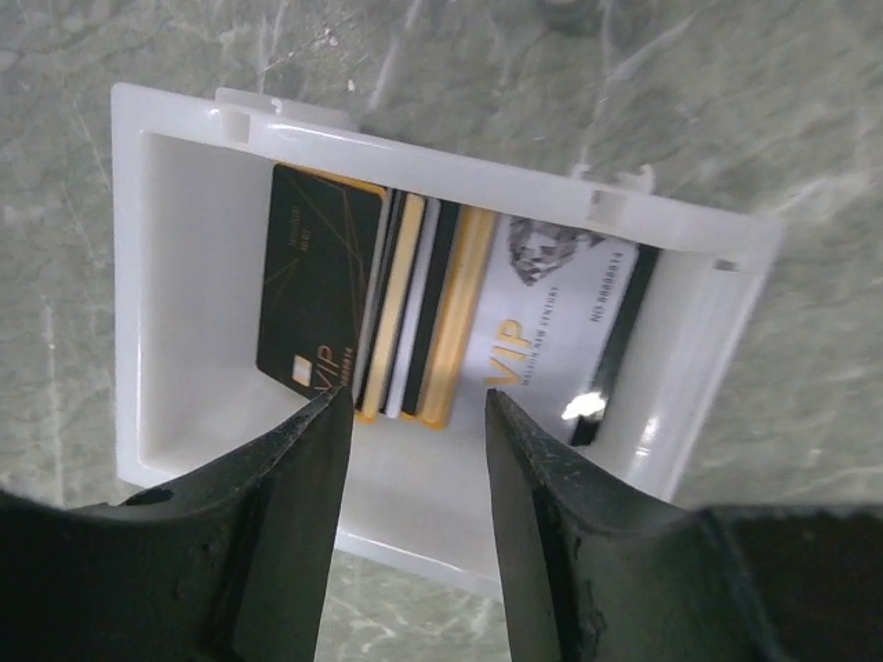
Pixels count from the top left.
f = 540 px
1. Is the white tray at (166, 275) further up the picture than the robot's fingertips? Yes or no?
Yes.
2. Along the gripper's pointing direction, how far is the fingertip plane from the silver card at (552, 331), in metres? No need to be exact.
Around 0.04 m forward.
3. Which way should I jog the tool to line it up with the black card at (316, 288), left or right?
I'd say left.
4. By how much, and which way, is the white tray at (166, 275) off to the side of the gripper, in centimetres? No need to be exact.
Probably 8 cm to the left.
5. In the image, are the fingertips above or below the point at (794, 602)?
In the image, the fingertips are above the point at (794, 602).
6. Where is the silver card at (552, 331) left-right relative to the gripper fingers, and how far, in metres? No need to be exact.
I'd say 0.04 m to the right.
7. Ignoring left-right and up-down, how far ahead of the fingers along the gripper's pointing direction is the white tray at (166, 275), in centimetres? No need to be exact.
I'd say 3 cm.
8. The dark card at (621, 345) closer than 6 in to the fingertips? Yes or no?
Yes
